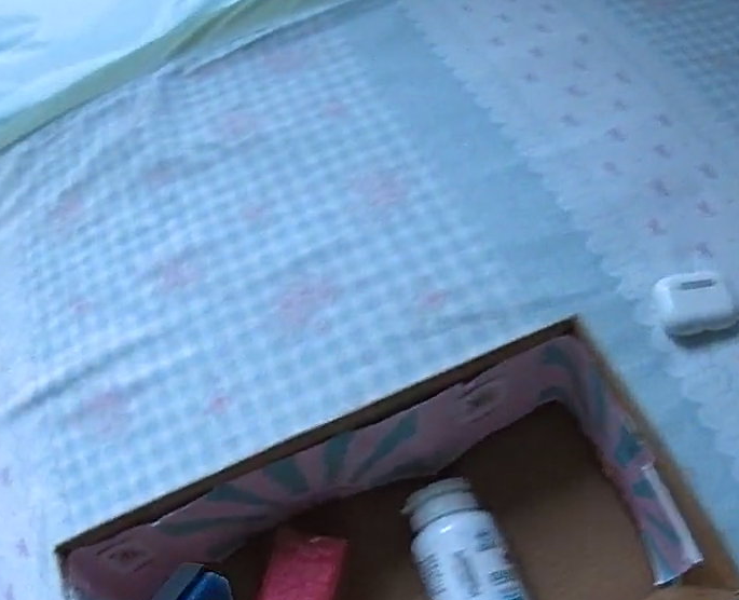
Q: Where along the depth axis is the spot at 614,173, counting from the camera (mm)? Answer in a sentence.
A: The spot at 614,173 appears at a camera distance of 486 millimetres.
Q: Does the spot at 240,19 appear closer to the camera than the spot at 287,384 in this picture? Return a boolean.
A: false
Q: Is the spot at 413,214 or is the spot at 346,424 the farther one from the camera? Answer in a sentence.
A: When the spot at 413,214 and the spot at 346,424 are compared by camera distance, the farther is the spot at 413,214.
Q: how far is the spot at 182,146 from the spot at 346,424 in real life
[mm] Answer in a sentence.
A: The spot at 346,424 and the spot at 182,146 sit about 357 millimetres from each other.
